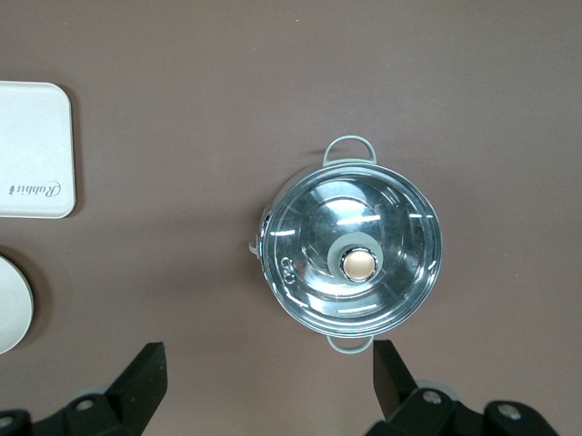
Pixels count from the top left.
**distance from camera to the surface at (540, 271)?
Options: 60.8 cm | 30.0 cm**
60.8 cm

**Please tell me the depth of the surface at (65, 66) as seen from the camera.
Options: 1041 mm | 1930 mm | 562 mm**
562 mm

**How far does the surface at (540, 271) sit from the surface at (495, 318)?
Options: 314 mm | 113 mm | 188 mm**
113 mm

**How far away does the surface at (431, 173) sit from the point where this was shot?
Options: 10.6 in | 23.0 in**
23.0 in

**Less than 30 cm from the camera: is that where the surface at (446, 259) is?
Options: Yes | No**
No

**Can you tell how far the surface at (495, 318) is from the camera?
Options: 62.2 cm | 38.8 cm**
62.2 cm

